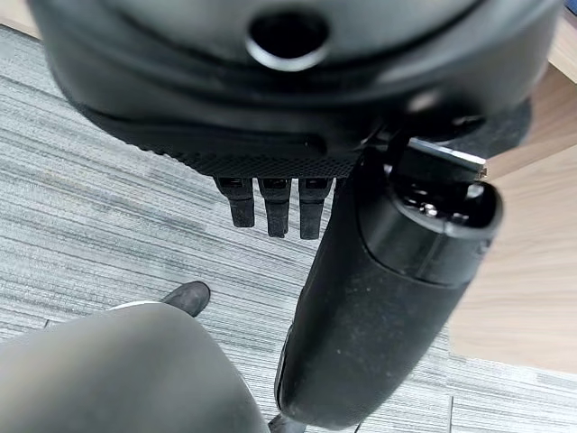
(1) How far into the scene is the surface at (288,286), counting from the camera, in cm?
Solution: 63.9 cm
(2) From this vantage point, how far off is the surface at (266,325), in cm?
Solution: 60.7 cm
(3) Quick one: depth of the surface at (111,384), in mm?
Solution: 84 mm
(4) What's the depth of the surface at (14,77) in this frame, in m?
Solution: 0.533 m
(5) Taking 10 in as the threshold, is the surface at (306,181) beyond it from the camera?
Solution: no
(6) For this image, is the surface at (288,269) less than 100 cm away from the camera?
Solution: yes
